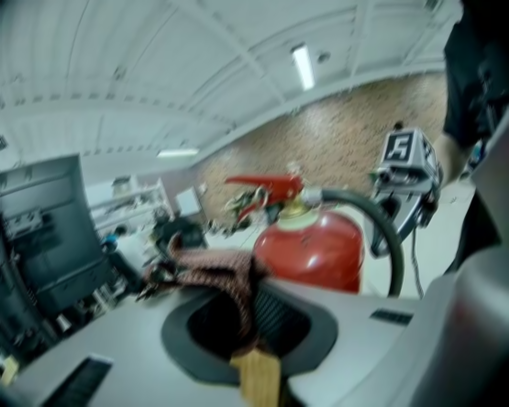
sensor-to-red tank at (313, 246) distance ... 11 centimetres.
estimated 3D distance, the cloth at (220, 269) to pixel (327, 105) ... 373 centimetres.
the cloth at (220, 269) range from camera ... 9 centimetres.
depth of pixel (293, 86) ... 231 centimetres.
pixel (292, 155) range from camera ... 318 centimetres.
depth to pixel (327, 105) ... 257 centimetres.
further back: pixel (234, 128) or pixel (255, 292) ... Pixel (234, 128).
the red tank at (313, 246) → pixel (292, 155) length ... 340 centimetres.
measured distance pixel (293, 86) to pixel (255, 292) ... 341 centimetres.
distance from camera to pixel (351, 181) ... 285 centimetres.
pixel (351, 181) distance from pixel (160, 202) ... 446 centimetres.
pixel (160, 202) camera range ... 287 centimetres.
